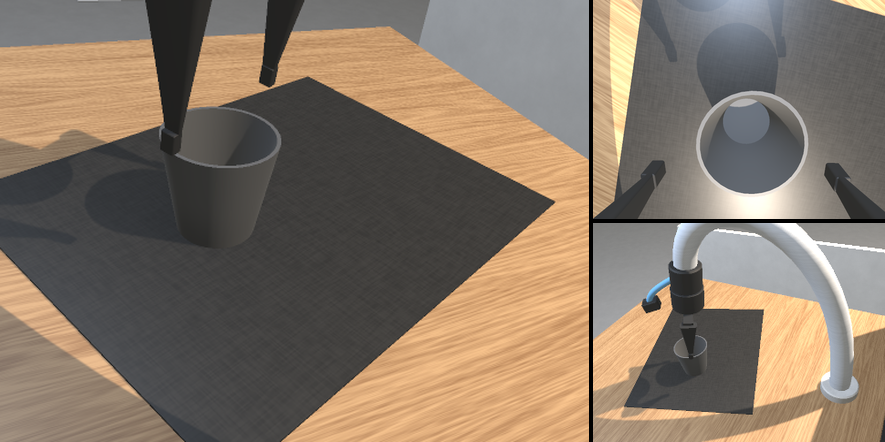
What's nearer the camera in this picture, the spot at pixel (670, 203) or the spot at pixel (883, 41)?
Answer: The spot at pixel (883, 41).
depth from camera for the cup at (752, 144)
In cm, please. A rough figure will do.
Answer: 23 cm.
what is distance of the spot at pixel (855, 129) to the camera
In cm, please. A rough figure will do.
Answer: 23 cm.
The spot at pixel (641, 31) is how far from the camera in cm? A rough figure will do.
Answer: 21 cm.
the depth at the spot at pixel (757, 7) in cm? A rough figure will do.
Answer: 20 cm.
